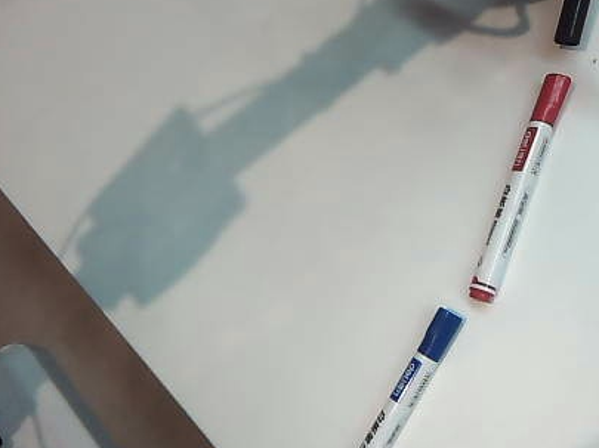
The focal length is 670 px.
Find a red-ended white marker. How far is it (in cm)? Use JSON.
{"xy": [516, 194], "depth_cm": 40.4}
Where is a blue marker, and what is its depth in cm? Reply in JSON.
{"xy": [444, 327], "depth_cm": 40.4}
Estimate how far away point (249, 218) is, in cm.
48.1
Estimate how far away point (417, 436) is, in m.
0.41
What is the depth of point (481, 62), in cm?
44.0
